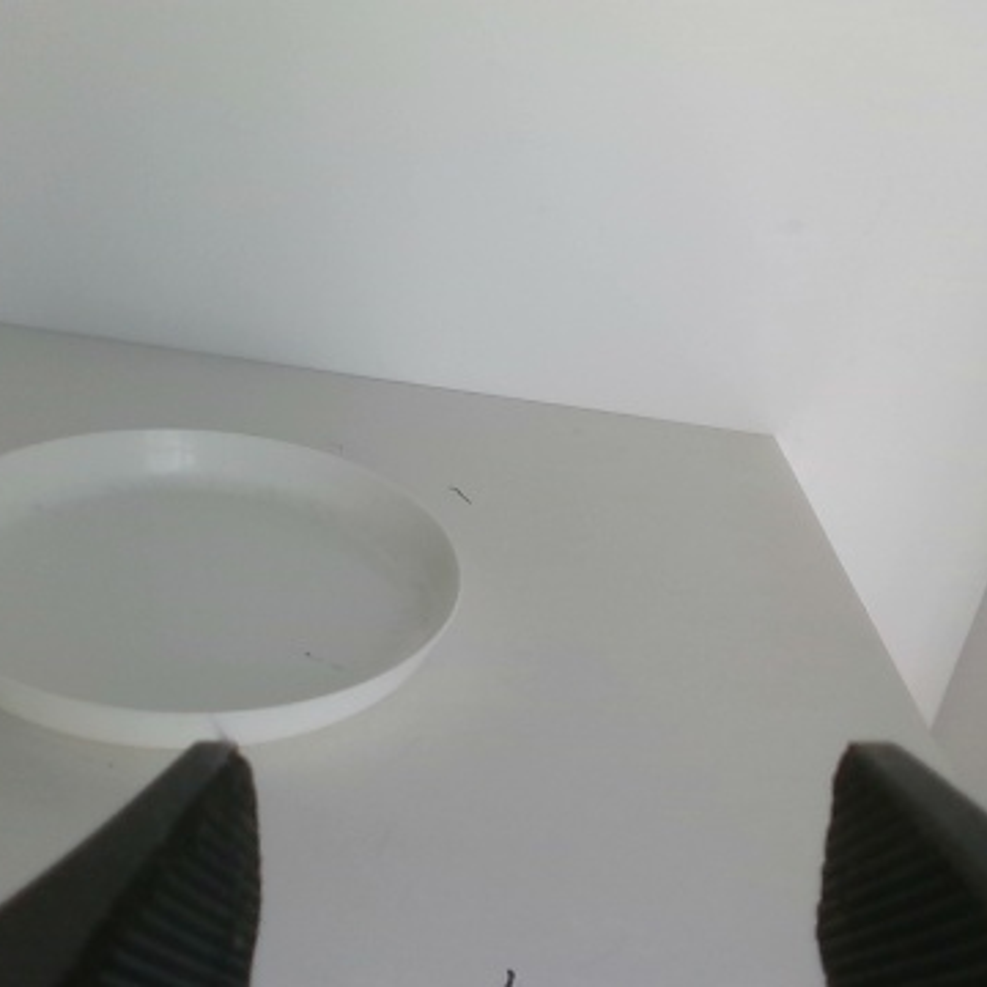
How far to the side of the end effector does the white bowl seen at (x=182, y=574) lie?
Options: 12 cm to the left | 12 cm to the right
12 cm to the left

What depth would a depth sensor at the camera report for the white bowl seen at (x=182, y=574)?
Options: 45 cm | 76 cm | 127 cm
45 cm

